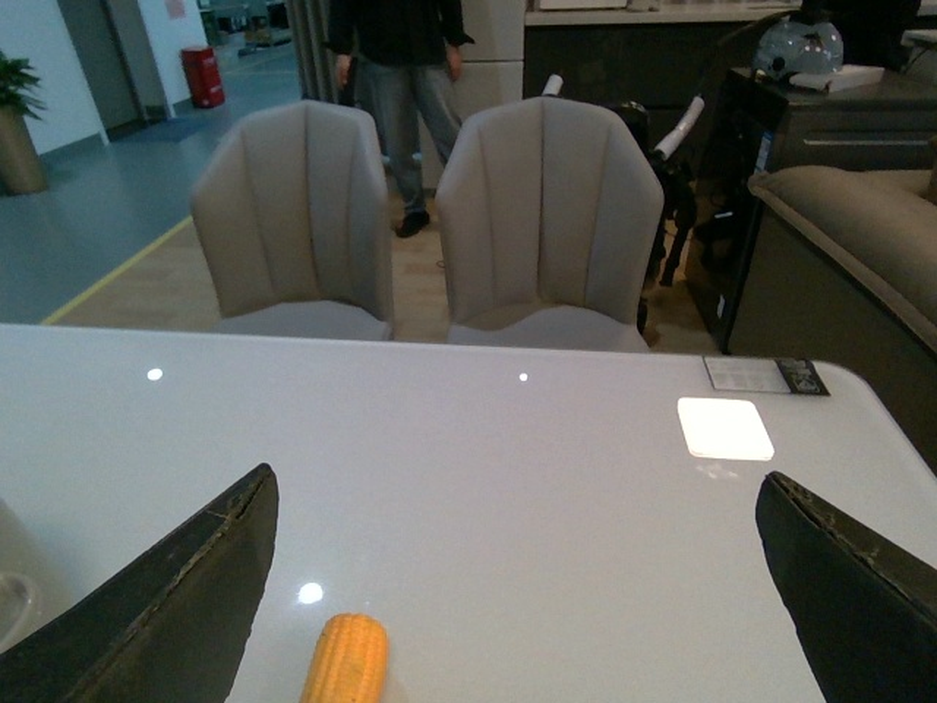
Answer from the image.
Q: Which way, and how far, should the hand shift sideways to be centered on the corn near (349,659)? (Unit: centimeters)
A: 8.5 centimeters to the left
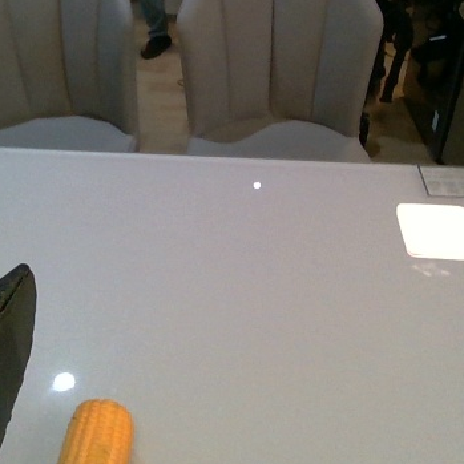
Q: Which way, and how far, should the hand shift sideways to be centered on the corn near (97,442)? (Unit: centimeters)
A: 8.7 centimeters to the left
